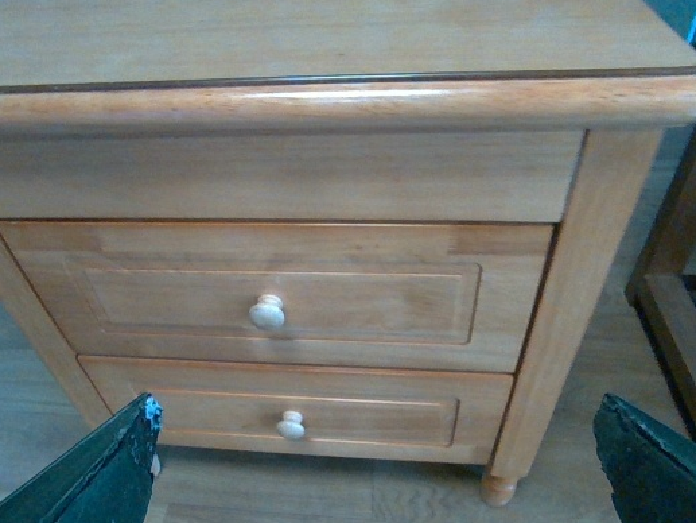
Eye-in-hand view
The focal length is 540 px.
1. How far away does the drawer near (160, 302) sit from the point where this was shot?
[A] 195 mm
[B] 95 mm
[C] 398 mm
C
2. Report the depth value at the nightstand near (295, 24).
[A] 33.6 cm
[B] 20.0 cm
A
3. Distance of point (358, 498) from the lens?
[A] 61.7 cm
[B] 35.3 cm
A
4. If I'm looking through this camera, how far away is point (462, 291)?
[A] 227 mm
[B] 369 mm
B
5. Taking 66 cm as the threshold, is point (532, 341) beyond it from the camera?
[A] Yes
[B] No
B
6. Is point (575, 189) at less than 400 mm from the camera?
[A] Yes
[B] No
A
